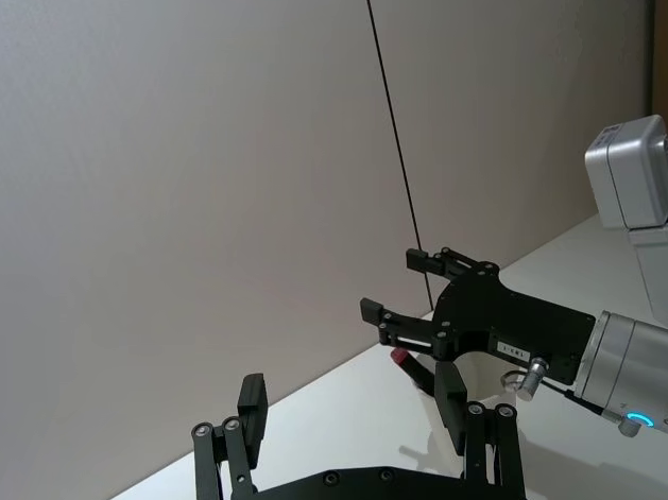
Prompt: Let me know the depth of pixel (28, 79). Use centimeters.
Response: From the lens, pixel (28, 79) is about 35.0 centimeters away.

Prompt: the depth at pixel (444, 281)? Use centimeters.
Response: The camera sees pixel (444, 281) at a depth of 64.2 centimeters.

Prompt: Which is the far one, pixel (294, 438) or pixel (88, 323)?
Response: Seen from the camera, of pixel (294, 438) and pixel (88, 323) the further one is pixel (294, 438).

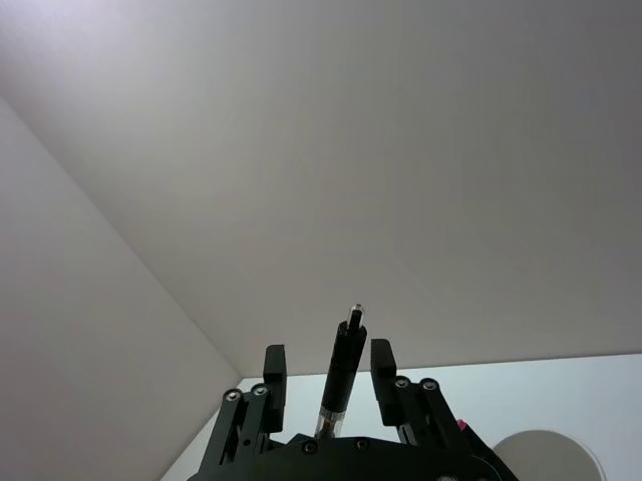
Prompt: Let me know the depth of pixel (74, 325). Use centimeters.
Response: From the lens, pixel (74, 325) is about 77.6 centimeters away.

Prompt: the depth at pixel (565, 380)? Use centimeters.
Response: The camera sees pixel (565, 380) at a depth of 46.2 centimeters.

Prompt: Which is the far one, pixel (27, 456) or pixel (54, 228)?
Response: Seen from the camera, of pixel (27, 456) and pixel (54, 228) the further one is pixel (54, 228).

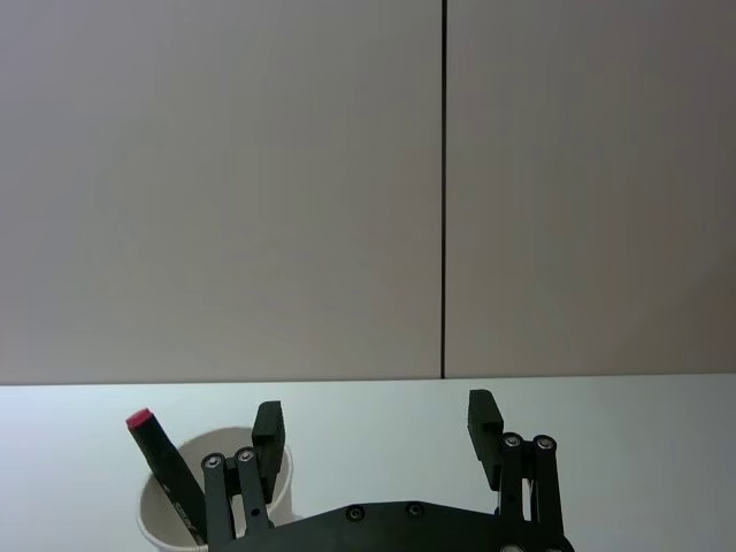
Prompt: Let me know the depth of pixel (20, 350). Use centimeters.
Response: From the lens, pixel (20, 350) is about 52.3 centimeters away.

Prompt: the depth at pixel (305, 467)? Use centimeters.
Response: The camera sees pixel (305, 467) at a depth of 41.2 centimeters.

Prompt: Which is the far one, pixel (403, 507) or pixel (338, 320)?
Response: Seen from the camera, of pixel (403, 507) and pixel (338, 320) the further one is pixel (338, 320).

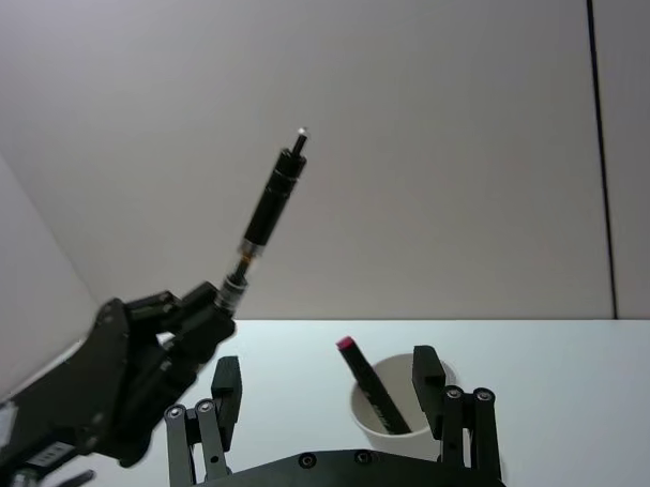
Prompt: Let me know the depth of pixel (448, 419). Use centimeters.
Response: From the lens, pixel (448, 419) is about 15.1 centimeters away.

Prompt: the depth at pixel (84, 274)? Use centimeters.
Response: The camera sees pixel (84, 274) at a depth of 91.1 centimeters.

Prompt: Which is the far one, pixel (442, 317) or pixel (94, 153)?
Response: Seen from the camera, of pixel (442, 317) and pixel (94, 153) the further one is pixel (94, 153).

